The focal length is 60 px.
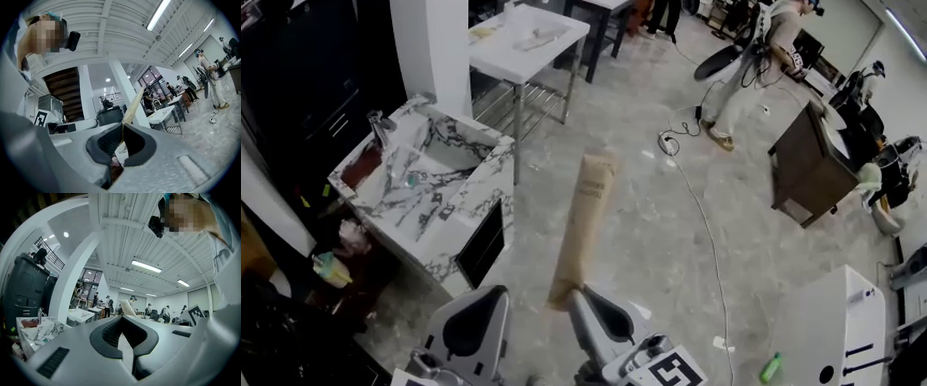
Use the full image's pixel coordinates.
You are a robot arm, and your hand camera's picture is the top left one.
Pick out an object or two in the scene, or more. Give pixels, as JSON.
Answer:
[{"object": "tube", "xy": [134, 106]}]

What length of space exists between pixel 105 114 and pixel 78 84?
154.9 centimetres

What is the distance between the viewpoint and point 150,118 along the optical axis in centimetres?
109.8

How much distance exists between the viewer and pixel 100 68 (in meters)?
4.454

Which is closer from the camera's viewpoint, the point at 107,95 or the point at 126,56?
the point at 126,56

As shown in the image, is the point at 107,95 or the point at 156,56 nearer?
the point at 156,56

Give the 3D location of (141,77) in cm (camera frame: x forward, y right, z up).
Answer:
(709.6, 259.0, 229.1)

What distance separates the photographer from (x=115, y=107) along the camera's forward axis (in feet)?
4.055

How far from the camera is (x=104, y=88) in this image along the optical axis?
22.278 ft

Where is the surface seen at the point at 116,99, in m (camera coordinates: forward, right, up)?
(6.758, -0.658, -0.620)

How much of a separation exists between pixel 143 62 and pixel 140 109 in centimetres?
208.4

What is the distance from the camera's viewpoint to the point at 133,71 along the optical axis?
20.806ft

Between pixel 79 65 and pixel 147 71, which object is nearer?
pixel 79 65

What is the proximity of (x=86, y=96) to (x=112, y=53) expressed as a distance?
146.6 cm

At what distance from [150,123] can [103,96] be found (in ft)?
20.881

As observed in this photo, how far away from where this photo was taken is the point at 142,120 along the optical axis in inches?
37.24

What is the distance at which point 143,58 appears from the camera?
2179 mm

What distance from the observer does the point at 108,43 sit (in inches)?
50.10
